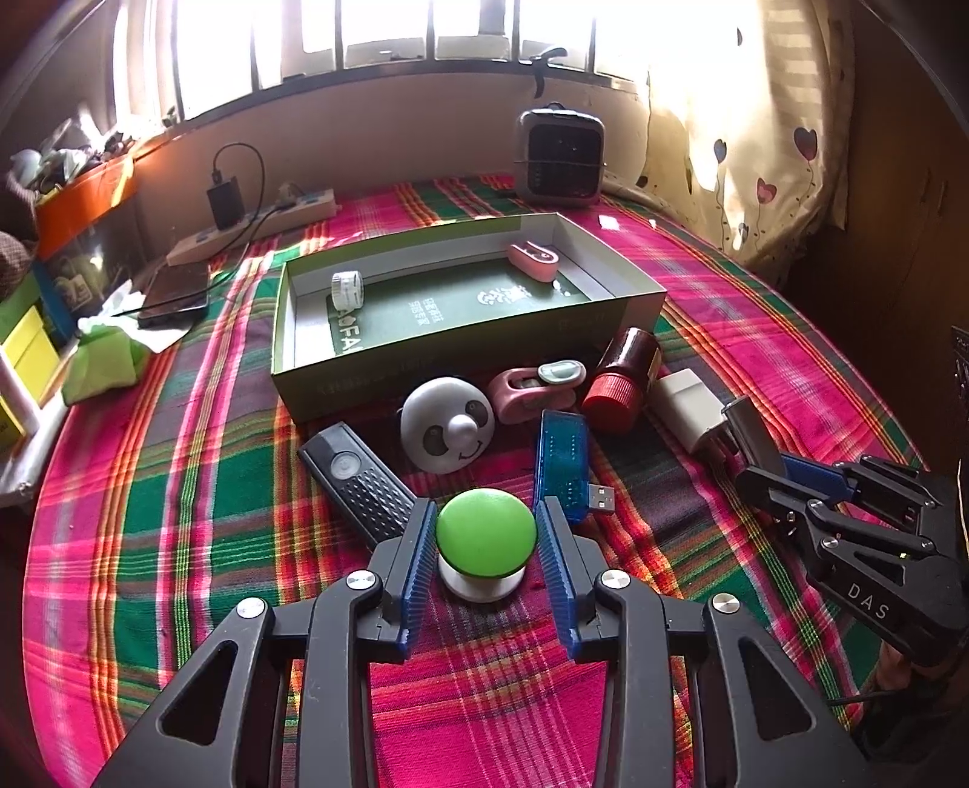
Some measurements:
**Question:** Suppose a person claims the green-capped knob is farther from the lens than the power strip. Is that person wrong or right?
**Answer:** Wrong.

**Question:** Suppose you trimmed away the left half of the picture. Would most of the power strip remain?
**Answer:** No.

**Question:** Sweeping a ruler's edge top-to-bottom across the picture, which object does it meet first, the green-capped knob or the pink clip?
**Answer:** The pink clip.

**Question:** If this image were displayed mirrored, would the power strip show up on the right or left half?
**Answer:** Right.

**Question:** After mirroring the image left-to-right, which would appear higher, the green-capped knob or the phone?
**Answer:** The phone.

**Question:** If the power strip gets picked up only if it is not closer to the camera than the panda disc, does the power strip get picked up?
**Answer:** Yes.

